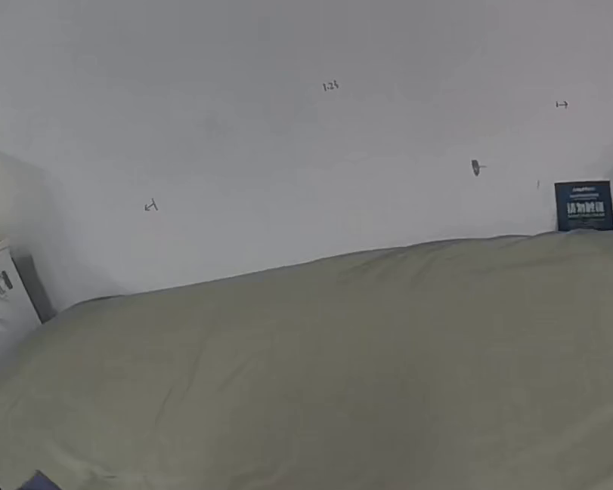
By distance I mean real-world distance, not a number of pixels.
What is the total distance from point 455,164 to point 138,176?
3.129 feet

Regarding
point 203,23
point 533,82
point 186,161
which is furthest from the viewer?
point 186,161

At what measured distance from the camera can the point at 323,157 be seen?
1213 millimetres

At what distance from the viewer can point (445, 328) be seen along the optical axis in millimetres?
650

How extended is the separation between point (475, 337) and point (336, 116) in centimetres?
76.6

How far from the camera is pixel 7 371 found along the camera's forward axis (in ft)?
3.14

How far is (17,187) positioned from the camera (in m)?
1.45

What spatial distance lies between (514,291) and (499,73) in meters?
0.65

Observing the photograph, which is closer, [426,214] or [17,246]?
[426,214]

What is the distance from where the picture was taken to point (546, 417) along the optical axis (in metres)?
0.40

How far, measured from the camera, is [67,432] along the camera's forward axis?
57.9 centimetres

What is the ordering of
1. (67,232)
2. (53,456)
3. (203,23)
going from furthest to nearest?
(67,232) > (203,23) > (53,456)

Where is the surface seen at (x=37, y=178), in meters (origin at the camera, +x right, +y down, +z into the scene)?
(-0.979, -0.312, 1.416)

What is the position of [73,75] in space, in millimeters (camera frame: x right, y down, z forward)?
(-746, -627, 1277)

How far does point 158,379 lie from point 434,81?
992 mm

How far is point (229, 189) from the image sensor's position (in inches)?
50.93

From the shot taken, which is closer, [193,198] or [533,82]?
[533,82]

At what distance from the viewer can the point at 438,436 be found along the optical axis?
41.9cm

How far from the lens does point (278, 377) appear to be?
61.4 cm

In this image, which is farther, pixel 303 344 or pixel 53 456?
pixel 303 344

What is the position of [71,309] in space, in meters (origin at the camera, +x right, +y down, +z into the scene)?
(-0.850, 0.193, 1.397)

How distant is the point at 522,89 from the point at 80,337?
1.36 m

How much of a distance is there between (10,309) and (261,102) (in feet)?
3.66
